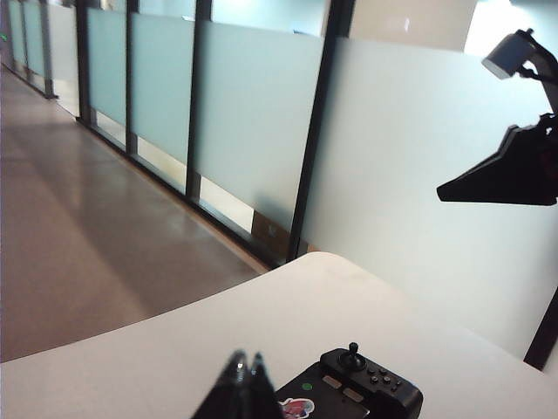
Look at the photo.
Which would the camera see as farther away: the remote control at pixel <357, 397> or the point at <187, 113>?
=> The point at <187, 113>.
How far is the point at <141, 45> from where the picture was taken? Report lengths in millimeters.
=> 2993 mm.
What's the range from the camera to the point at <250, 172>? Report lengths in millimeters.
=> 2194 mm.
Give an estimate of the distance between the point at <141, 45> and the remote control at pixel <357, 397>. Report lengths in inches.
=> 125.5 in.
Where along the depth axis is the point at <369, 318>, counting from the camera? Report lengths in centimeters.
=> 57.0 cm.
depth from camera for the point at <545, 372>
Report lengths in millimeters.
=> 1185 mm.
